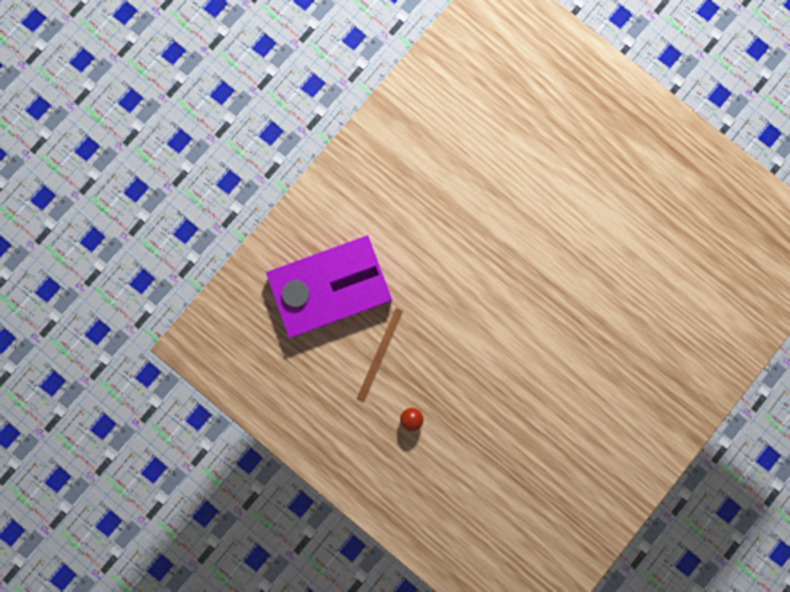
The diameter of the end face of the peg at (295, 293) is 4.7 centimetres.
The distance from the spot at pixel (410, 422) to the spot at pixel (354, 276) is 28.3 centimetres.
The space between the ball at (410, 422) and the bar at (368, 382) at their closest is 7.1 centimetres.
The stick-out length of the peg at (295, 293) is 1.1 centimetres.
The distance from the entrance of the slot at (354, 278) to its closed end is 3.5 centimetres.
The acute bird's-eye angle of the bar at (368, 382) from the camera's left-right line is 67°.
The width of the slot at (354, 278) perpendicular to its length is 1.9 centimetres.
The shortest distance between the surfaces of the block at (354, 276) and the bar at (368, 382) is 1.4 centimetres.
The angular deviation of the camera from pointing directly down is 5°.
